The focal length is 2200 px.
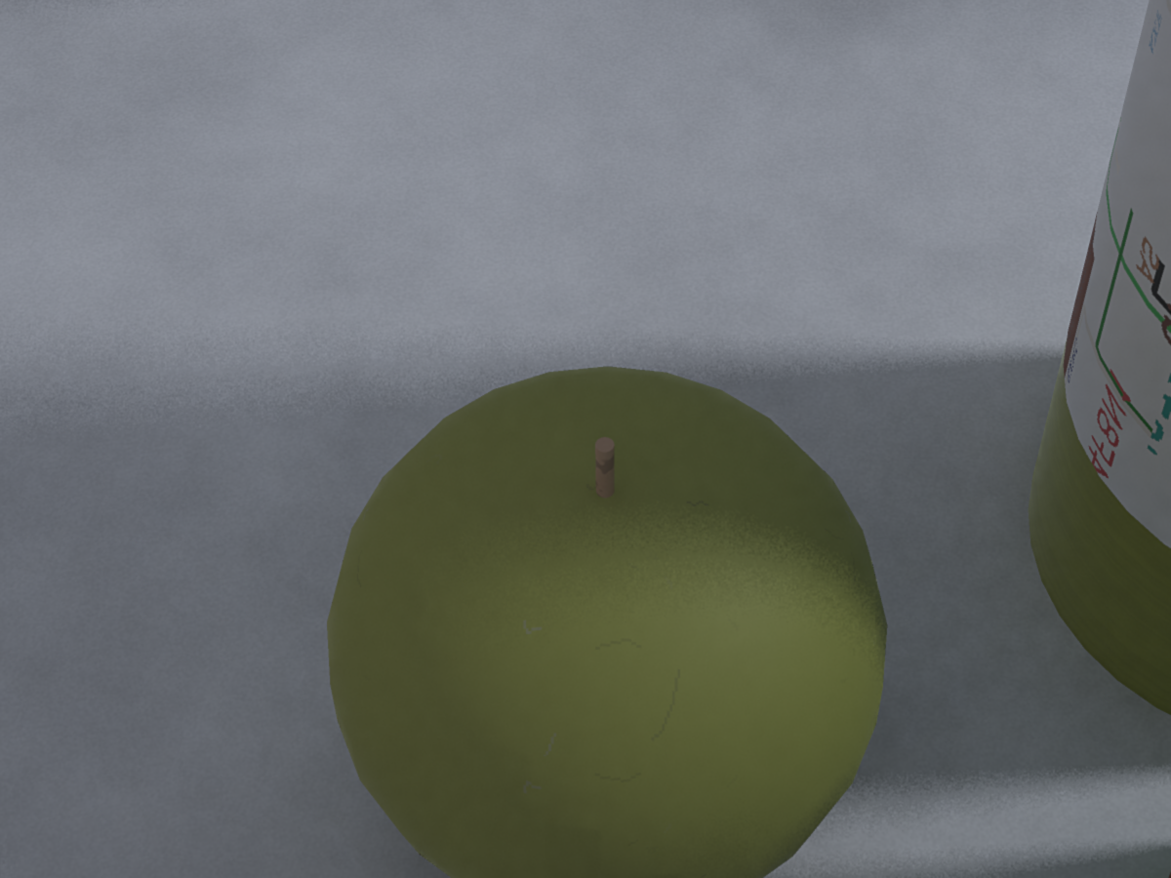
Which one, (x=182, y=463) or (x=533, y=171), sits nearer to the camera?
(x=182, y=463)

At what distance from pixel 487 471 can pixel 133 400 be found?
12.6cm

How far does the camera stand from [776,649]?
296 millimetres

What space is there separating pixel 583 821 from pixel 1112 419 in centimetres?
10.5

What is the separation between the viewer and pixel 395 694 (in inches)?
11.86

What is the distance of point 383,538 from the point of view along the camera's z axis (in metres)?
0.310

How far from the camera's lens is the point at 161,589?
383 mm

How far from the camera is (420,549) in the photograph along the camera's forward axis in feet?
0.992

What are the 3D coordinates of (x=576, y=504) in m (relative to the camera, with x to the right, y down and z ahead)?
(-0.001, 0.009, 0.298)

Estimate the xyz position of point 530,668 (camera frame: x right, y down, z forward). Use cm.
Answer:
(-0.7, 3.0, 29.1)

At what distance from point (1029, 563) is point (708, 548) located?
0.352 ft

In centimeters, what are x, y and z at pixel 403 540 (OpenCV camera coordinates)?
(-2.5, 1.4, 30.6)

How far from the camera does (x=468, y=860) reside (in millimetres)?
307

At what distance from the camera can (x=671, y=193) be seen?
44.0cm

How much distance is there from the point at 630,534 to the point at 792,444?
3.7 centimetres

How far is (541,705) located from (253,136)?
0.651ft

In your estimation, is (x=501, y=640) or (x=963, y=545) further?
(x=963, y=545)

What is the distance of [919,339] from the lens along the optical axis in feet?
1.364

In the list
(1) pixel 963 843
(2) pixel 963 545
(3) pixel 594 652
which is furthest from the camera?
(2) pixel 963 545

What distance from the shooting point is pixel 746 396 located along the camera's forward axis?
408mm

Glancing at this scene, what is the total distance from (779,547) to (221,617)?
120mm

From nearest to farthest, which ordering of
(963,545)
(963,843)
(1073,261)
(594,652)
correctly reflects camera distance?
(594,652) → (963,843) → (963,545) → (1073,261)

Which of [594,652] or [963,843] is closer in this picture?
[594,652]
